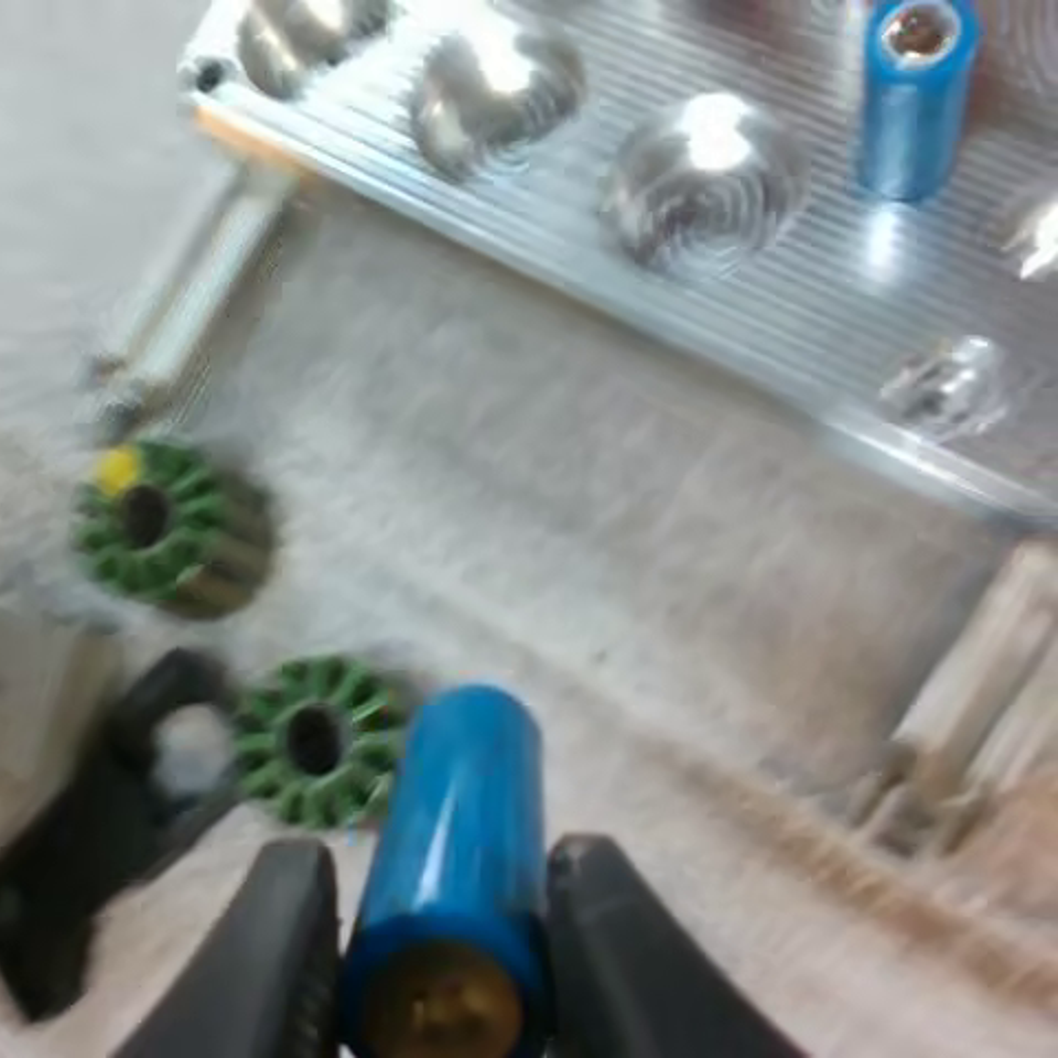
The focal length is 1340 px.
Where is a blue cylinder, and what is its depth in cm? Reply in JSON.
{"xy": [922, 42], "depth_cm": 22.5}
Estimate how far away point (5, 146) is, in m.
0.406
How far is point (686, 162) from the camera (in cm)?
28.1
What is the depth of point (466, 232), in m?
0.294
